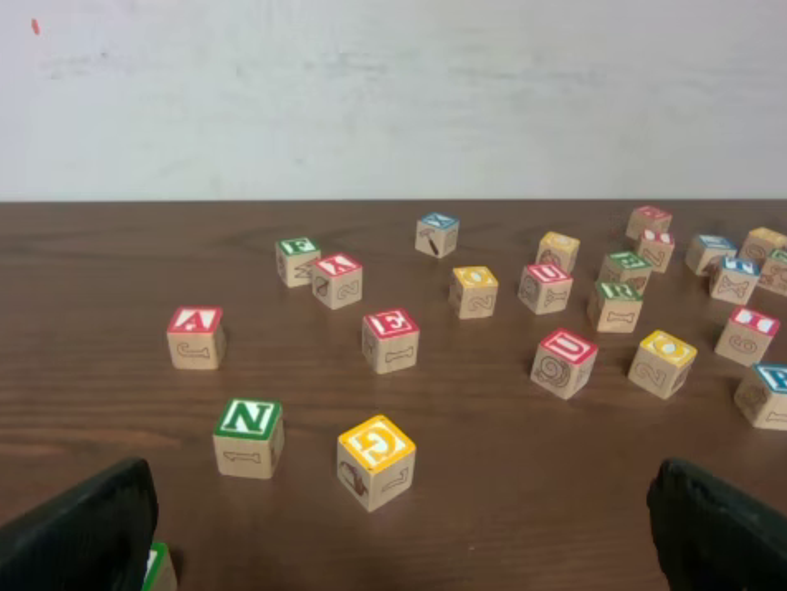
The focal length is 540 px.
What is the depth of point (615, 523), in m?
0.277
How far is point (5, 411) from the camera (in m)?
0.315
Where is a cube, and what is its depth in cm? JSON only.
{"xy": [374, 447], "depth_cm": 27.2}
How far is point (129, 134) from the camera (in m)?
0.550
